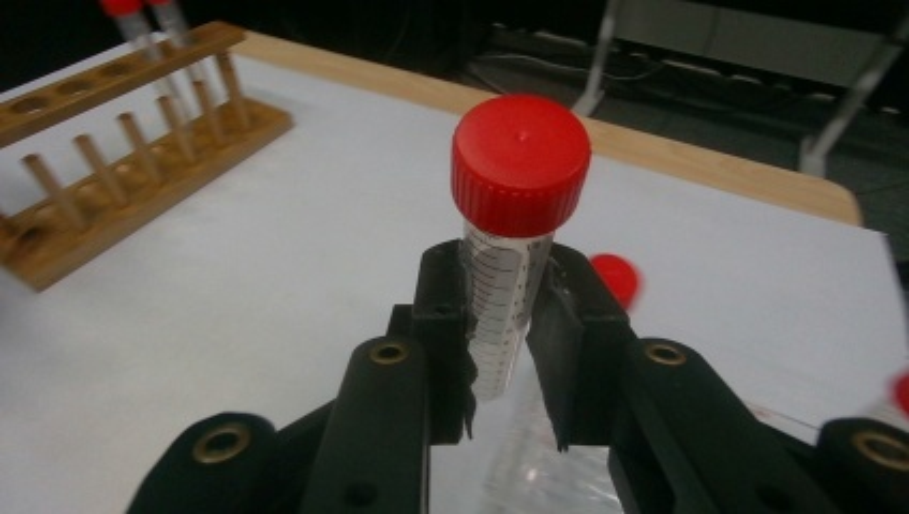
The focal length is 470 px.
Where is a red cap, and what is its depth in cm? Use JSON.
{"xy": [522, 142], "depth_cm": 5.6}
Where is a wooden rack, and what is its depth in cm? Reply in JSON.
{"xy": [93, 210], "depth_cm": 33.3}
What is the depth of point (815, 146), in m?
1.445
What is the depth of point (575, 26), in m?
2.036
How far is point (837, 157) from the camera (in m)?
1.538
